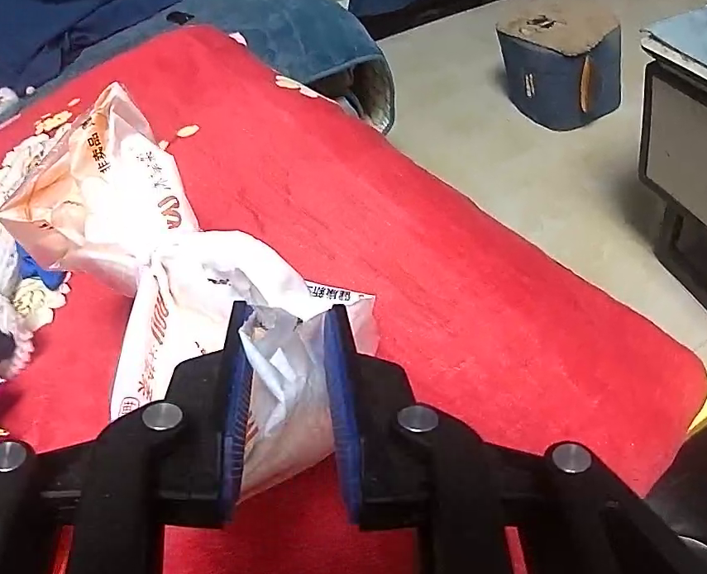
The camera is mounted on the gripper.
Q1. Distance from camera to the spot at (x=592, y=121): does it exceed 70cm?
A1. yes

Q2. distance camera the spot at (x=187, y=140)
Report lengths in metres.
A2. 0.364m

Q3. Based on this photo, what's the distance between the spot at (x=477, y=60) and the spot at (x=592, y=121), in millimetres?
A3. 520mm

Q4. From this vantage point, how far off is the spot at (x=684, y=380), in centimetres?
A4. 17.9cm

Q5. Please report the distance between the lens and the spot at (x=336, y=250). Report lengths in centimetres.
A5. 24.9cm

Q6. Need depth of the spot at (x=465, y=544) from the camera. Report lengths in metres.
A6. 0.060m

